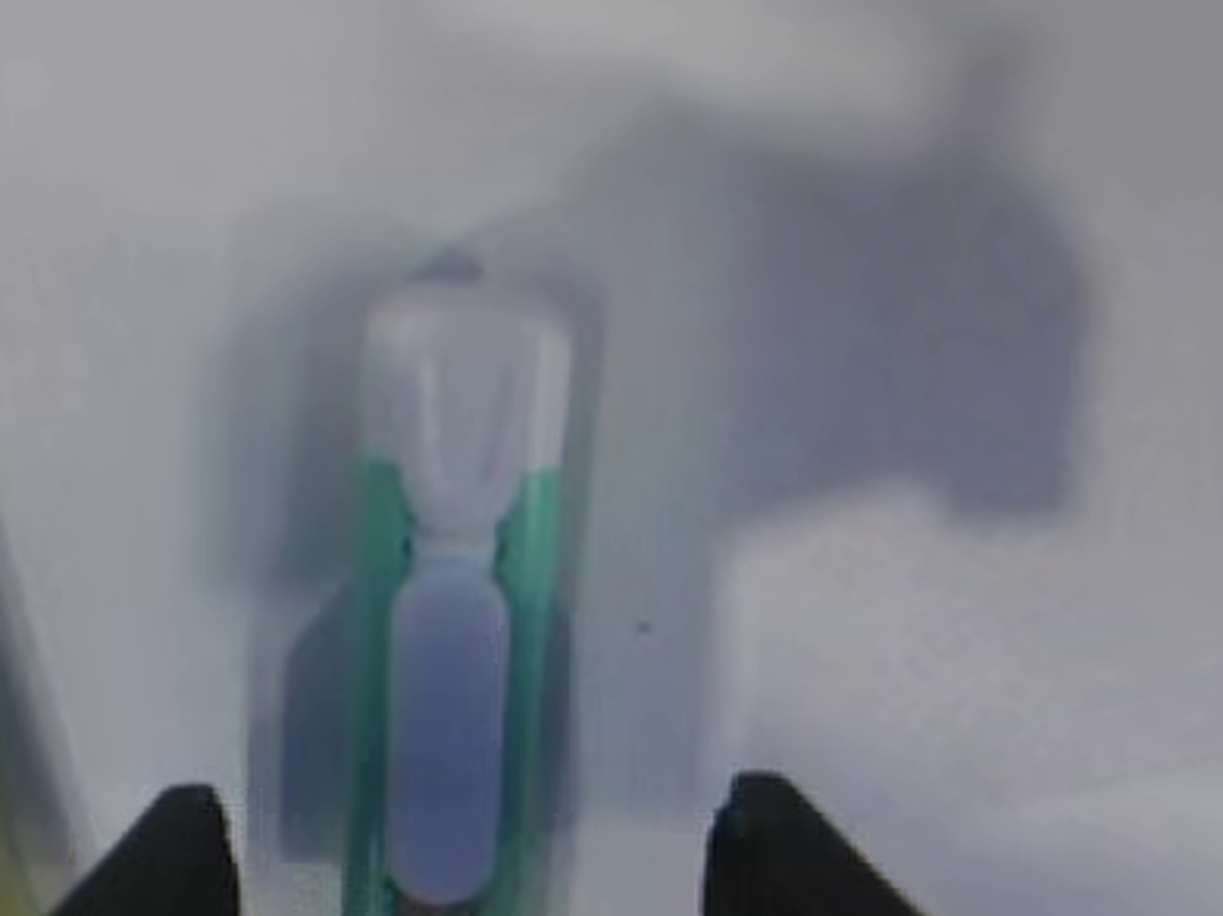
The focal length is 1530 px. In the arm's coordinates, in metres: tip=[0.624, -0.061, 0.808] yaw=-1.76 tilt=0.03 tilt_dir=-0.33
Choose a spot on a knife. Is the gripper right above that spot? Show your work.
Knife: pixel (464, 845)
Where the gripper would land: (461, 826)
Offset right in the image ≈ 0.000 m
Offset up in the image ≈ -0.001 m
Image right, in the arm's axes = (cos(yaw), sin(yaw)) = (cos(-1.76), sin(-1.76)) = (-0.188, -0.982)
Image up, in the arm's axes = (-sin(yaw), cos(yaw)) = (0.982, -0.188)
Move = offset right × image right + offset up × image up = 0.000 × (-0.188, -0.982) + (-0.001) × (0.982, -0.188) = (-0.001, 0.000) m
New position = tip + move = (0.624, -0.061) + (-0.001, 0.000) = (0.623, -0.061) m
Length of the move = √((-0.001)² + 0.000²) = 0.001 m
Lined up (within 0.02 m)? 0.001 < 0.02, so yes
